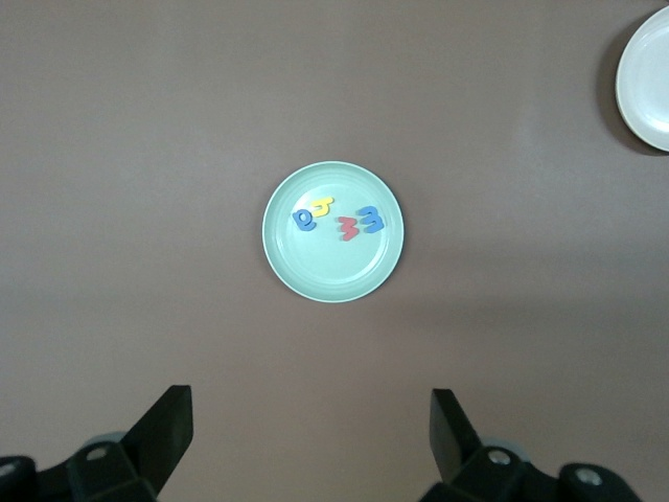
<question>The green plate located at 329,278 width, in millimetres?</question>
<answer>~201 millimetres.</answer>
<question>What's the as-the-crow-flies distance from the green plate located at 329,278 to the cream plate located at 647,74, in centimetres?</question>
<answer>~52 centimetres.</answer>
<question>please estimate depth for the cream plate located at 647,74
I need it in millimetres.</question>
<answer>~555 millimetres.</answer>
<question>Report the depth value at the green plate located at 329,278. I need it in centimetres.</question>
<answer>~59 centimetres.</answer>
